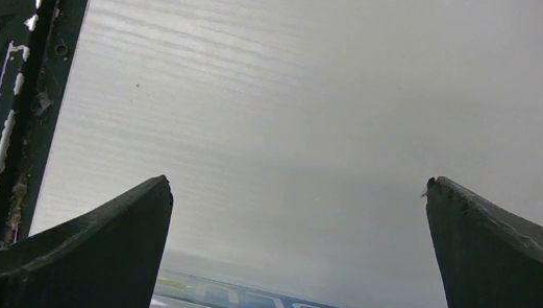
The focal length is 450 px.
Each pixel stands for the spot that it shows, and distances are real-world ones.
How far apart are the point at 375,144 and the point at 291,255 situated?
0.08 m

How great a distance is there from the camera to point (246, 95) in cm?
25.7

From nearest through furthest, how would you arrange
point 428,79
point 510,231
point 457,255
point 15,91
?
point 510,231, point 457,255, point 15,91, point 428,79

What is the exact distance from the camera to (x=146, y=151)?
0.25 meters

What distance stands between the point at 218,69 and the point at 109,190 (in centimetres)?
8.8

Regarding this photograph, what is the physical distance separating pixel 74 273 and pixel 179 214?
0.16m

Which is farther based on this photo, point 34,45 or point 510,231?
point 34,45

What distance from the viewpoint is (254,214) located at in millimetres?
254

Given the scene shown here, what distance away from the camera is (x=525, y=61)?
0.28 meters

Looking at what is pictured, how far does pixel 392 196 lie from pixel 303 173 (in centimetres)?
5.5

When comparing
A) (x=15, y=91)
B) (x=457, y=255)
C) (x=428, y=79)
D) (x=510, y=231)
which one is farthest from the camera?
(x=428, y=79)

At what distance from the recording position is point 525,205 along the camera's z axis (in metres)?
0.27

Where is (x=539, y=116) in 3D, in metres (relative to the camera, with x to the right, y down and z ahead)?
(0.173, -0.024, 0.277)

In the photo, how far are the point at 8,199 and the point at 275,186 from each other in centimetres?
13.9

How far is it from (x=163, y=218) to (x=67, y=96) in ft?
0.45

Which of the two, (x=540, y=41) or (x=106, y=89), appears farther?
(x=540, y=41)

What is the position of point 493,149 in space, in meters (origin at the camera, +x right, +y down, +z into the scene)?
(0.139, -0.003, 0.272)

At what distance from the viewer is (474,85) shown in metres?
0.27

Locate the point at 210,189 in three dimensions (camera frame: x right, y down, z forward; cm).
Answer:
(-3.3, 1.9, 25.2)

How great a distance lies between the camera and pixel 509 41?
278 mm

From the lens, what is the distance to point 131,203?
12.0cm

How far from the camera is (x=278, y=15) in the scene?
26.2 centimetres

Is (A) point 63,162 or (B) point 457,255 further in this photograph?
(A) point 63,162
